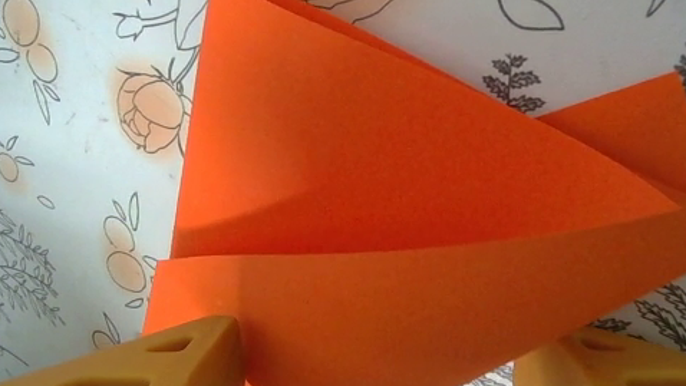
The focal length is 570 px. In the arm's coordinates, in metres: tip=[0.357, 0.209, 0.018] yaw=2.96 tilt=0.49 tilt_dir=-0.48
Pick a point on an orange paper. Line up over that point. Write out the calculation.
Orange paper: pixel (398, 231)
Where the gripper would land: (388, 342)
Gap right in the picture: about 0.002 m
Gap up in the picture: about 0.022 m
Picture right, in the arm's axes = (cos(yaw), sin(yaw)) = (cos(2.96), sin(2.96)) = (-0.984, 0.181)
Picture up, in the arm's axes = (-sin(yaw), cos(yaw)) = (-0.181, -0.984)
Move = gap right * picture right + gap up * picture up = 0.002 * (-0.984, 0.181) + 0.022 * (-0.181, -0.984) = (-0.006, -0.021) m
Goal = tip + move = (0.357, 0.209) + (-0.006, -0.021) = (0.351, 0.188) m
Length of the move = sqrt((-0.006)^2 + (-0.021)^2) = 0.022 m
Lined up to begin with (within 0.02 m)? 0.022 >= 0.02, so no
